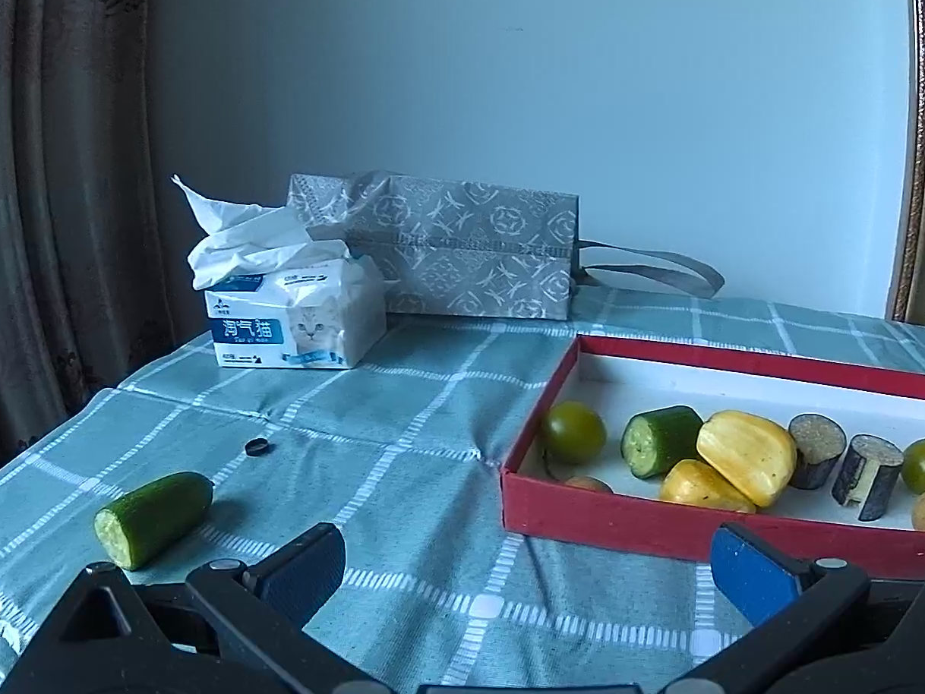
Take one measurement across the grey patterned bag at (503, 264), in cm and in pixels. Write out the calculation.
True size: about 11.7 cm
Endpoints: (497, 316), (512, 188)
Apparent size = sqrt((512 - 497)^2 + (316 - 188)^2) = 129 px
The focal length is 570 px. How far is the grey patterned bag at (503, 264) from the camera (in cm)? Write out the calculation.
Distance from the camera = focal length * true size / apparent size = 570 * 11.7 / 129 = 51.7 cm
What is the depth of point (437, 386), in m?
0.41
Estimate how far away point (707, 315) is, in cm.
56.3
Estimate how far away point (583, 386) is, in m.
0.40
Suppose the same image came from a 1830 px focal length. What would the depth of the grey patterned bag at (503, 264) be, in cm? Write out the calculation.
Distance from the camera = focal length * true size / apparent size = 1830 * 11.7 / 129 = 166.0 cm
